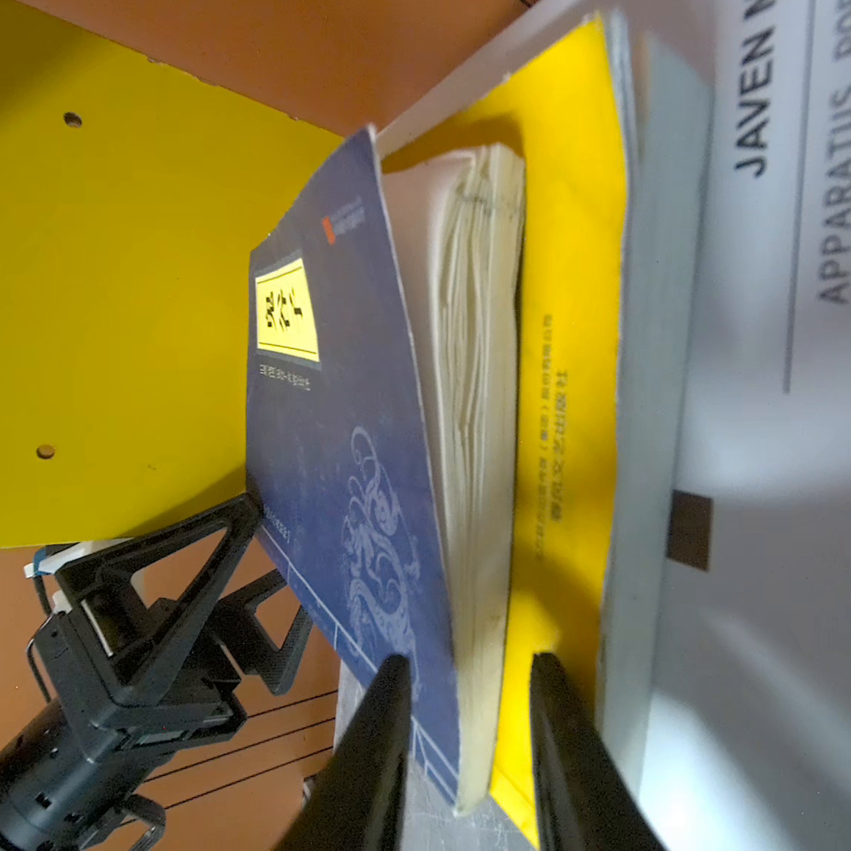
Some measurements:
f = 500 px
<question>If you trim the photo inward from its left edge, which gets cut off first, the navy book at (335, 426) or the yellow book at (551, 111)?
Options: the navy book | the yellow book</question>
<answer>the navy book</answer>
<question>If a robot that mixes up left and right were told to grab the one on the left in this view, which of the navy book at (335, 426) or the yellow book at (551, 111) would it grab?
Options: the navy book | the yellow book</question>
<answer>the yellow book</answer>
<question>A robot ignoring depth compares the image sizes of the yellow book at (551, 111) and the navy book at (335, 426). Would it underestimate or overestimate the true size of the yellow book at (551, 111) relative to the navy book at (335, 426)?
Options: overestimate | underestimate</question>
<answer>overestimate</answer>
